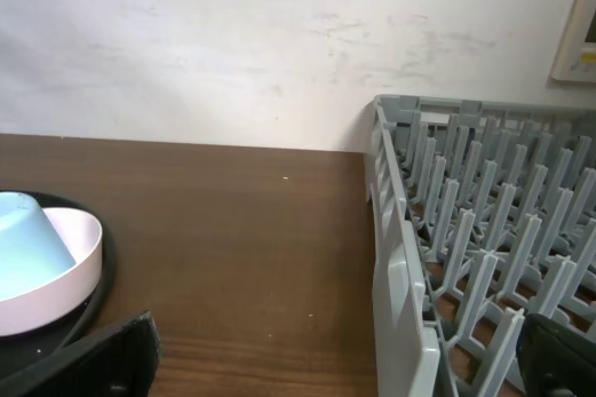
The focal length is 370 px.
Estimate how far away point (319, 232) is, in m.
0.423
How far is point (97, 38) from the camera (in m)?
0.539
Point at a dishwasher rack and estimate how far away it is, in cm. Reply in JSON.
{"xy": [531, 237], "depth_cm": 30.1}
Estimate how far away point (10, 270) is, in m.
0.264
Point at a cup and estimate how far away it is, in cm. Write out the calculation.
Pixel: (20, 253)
Edge pixels: (22, 193), (22, 293)
Span in the image = 293 − 193 = 100 px
Actual span ≈ 7.4 cm
Depth = focal length × actual span / span in the image = 370 × 7.4 / 100 = 27.4 cm
